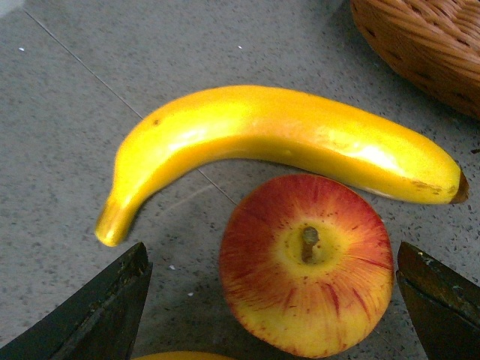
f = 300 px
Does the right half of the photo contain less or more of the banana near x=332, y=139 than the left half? More
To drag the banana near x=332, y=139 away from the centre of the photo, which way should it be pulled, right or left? Right
